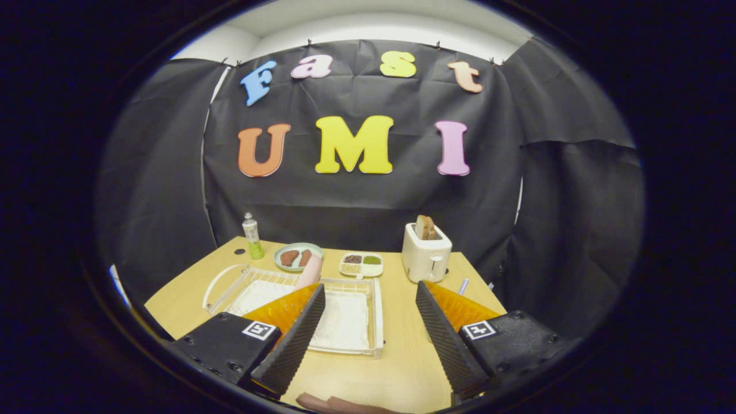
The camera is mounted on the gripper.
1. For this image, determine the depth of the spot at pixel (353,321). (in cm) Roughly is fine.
Somewhere near 38 centimetres.
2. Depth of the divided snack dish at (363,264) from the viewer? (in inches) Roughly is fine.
Somewhere near 26 inches.
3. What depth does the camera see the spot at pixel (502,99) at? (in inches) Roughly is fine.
About 25 inches.
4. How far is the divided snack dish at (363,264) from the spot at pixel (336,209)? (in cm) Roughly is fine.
Roughly 32 centimetres.
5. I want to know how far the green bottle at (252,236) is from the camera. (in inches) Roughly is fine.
Depth: 24 inches.
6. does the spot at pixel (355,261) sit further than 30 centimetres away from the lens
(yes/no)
yes
